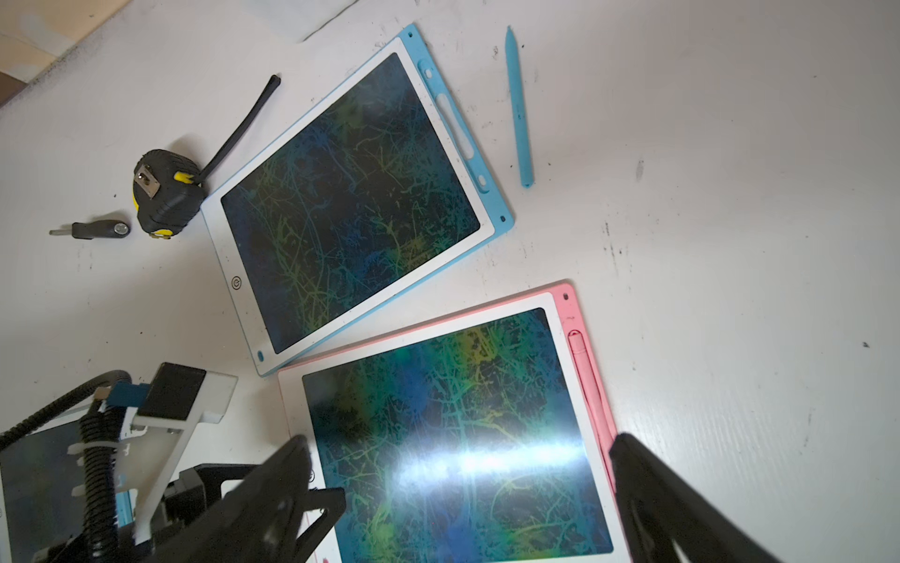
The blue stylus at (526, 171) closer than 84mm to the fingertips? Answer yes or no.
No.

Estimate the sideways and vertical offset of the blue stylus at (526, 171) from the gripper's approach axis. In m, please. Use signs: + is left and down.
-0.055, -0.049

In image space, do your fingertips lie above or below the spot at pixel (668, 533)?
Above.

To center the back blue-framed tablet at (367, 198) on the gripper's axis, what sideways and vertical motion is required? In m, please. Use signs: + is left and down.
+0.077, -0.023

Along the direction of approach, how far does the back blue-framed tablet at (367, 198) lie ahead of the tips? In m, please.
0.215

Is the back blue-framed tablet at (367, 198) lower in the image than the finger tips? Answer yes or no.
No.

